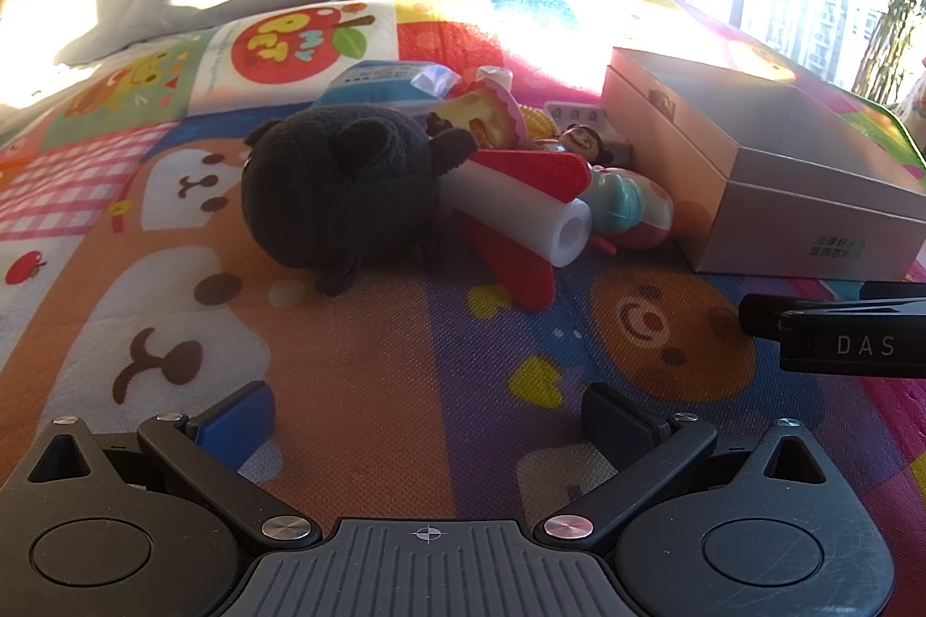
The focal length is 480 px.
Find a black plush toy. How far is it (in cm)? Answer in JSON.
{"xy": [337, 184], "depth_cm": 16.8}
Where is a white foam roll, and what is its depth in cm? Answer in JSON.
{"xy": [551, 227], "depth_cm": 18.1}
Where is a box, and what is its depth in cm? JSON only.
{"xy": [775, 187], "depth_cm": 18.0}
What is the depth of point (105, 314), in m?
0.185
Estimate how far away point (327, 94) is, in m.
0.301
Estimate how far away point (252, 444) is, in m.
0.119
